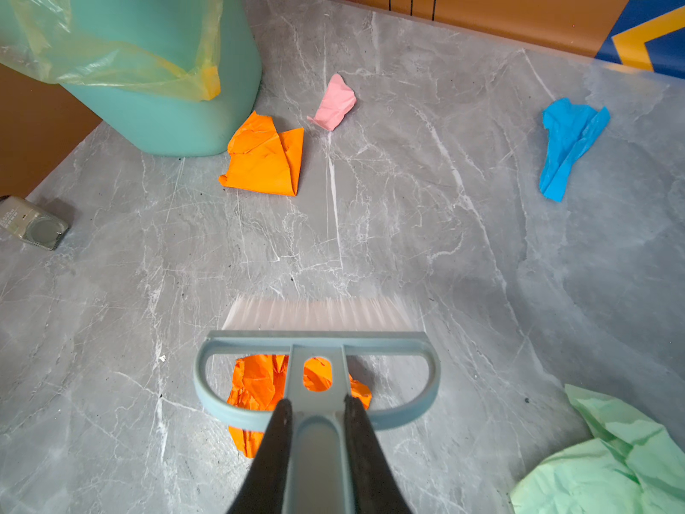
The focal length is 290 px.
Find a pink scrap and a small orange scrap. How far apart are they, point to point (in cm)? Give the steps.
Pink scrap: pixel (338, 102), depth ≈ 37.0 cm
Small orange scrap: pixel (266, 154), depth ≈ 33.9 cm
Gap across the image ≈ 11.2 cm
Depth gap = 37.0 - 33.9 = 3.1 cm
Total distance = √(gap across the image² + depth gap²) = √(11.2² + 3.1²) = 11.6 cm
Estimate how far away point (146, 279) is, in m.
0.344
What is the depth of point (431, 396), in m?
0.108
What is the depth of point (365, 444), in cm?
6.5
